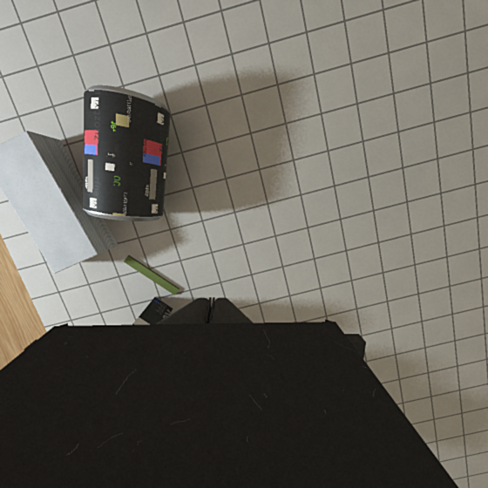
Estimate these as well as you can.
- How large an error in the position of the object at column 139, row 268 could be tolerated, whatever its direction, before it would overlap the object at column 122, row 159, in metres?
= 0.05
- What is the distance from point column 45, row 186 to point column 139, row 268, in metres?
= 0.13
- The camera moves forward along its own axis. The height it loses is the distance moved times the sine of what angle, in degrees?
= 78
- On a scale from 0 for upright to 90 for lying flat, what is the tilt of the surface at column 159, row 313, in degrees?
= 0
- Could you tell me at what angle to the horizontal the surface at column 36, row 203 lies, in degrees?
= 0
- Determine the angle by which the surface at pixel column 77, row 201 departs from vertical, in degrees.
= 0
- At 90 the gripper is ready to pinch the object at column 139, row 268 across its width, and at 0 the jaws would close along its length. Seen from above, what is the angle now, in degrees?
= 36
